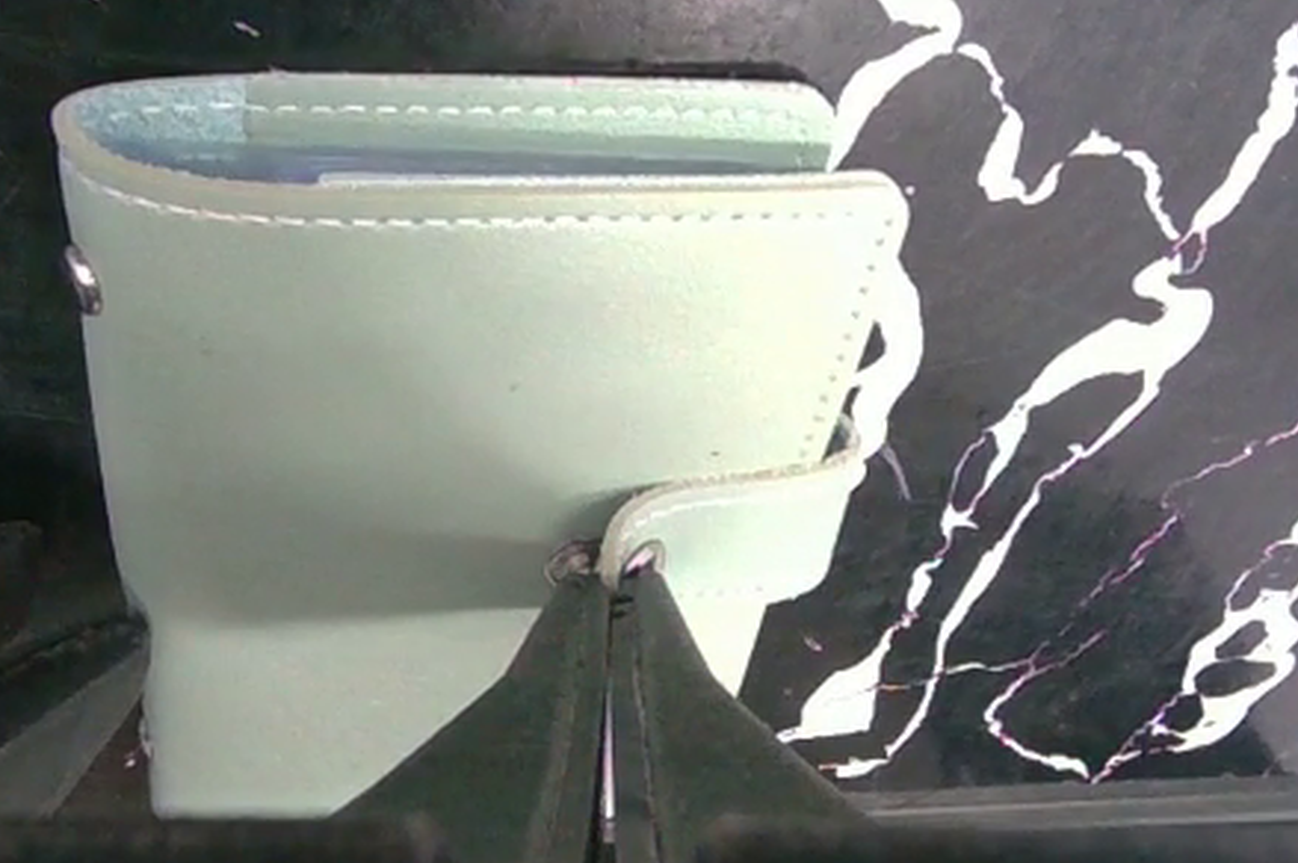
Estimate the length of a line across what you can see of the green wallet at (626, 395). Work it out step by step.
Physical span ≈ 9.5 cm
Edges: (102, 464), (911, 359)
Span in pixels = √((911 - 102)² + (464 - 359)²) = 816 px
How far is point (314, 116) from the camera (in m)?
0.119
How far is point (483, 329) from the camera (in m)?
0.123
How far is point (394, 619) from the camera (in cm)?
15.4
